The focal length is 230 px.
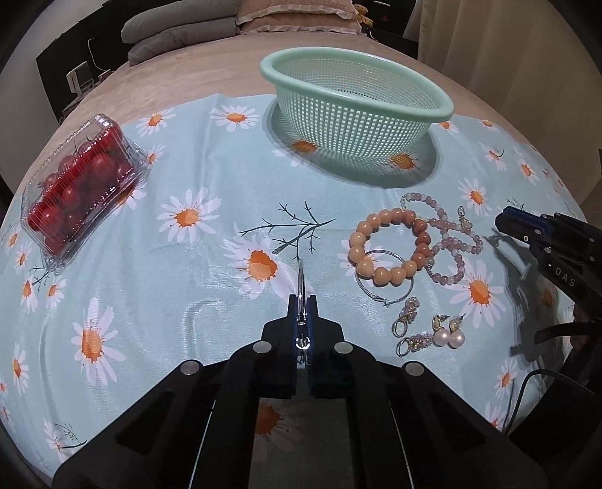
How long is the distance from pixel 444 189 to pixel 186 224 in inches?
9.81

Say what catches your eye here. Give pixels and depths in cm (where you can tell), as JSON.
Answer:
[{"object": "large silver hoop earring", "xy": [300, 280]}, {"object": "daisy-print cloth", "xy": [196, 177], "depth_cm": 18.8}]

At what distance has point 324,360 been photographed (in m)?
0.070

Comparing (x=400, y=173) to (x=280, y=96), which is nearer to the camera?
(x=280, y=96)

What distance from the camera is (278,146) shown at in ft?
0.703

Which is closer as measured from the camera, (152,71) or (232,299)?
(232,299)

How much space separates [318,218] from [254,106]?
0.627ft

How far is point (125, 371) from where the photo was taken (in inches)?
4.02

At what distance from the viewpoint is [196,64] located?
1.401 ft

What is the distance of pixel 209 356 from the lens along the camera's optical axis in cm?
11.6

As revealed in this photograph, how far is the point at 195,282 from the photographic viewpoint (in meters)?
0.139

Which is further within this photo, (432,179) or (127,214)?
(432,179)

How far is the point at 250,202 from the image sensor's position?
177 millimetres

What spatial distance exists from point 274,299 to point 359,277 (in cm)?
5.9

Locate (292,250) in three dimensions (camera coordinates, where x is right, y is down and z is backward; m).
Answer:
(-0.006, 0.004, -0.157)

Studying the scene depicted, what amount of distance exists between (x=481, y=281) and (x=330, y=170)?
0.546 feet

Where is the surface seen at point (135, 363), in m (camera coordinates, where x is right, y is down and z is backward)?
(-0.106, 0.076, -0.106)

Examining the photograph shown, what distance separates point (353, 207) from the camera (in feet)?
0.603
